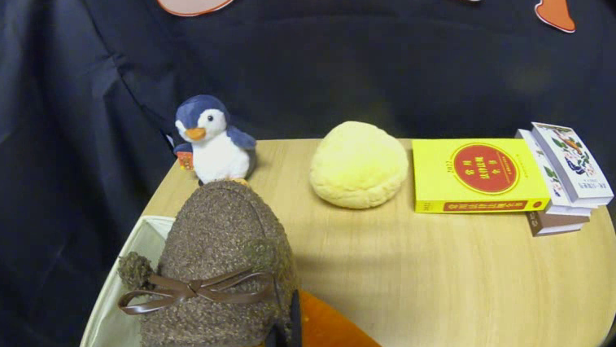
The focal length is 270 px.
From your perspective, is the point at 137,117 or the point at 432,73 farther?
the point at 137,117

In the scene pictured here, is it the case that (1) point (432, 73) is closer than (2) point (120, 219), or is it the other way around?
(1) point (432, 73)

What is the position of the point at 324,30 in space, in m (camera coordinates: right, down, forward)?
(0.042, -0.355, 0.503)

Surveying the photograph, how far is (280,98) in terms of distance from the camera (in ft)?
2.234

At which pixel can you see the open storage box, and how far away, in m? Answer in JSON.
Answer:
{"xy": [115, 336], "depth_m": 0.202}

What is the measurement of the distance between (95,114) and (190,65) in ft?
1.211

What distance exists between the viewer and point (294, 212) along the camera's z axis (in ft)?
1.586

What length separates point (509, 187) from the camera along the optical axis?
0.371m

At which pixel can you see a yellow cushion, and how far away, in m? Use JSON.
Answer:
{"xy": [359, 164], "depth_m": 0.401}

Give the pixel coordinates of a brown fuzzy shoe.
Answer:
(220, 270)

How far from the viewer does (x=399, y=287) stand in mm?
345

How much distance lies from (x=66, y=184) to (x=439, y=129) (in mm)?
1095

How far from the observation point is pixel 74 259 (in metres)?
0.563

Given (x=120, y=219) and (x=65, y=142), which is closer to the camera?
(x=65, y=142)

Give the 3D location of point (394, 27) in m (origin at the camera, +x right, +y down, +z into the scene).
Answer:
(0.184, -0.345, 0.453)

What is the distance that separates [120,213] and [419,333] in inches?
38.84

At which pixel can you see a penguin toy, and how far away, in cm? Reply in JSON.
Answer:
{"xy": [212, 142], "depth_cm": 47.5}

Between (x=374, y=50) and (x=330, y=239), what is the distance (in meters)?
0.450

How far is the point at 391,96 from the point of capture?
0.586 meters

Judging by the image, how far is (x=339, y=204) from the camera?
0.444 meters

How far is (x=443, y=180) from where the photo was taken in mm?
430
